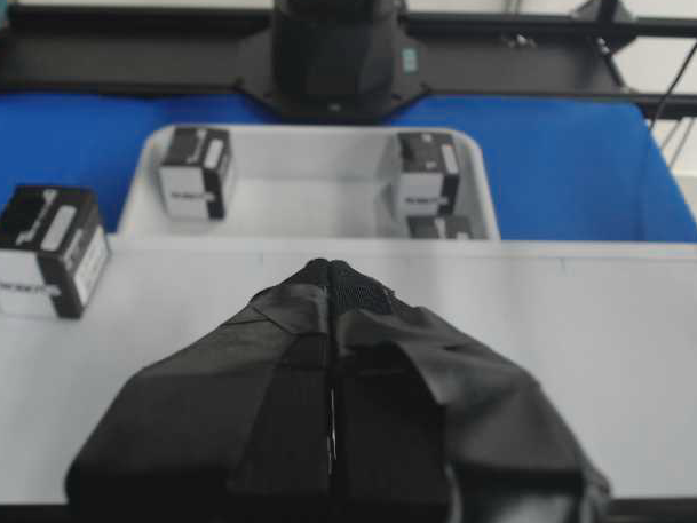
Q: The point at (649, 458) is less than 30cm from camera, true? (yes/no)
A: No
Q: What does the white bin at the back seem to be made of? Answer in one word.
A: Plastic
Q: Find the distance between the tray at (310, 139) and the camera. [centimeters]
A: 64.5
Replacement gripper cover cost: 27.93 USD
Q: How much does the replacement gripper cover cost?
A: The replacement gripper cover costs 27.93 USD.
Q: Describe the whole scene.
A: A black gripper reaches over a white work surface, with a white bin beyond it holding a few small black and white boxes. Another similar box sits on the surface at the left. Behind them are a blue covering and a dark metal frame with a black mount on it.
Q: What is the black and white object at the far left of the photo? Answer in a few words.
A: A small cardboard box
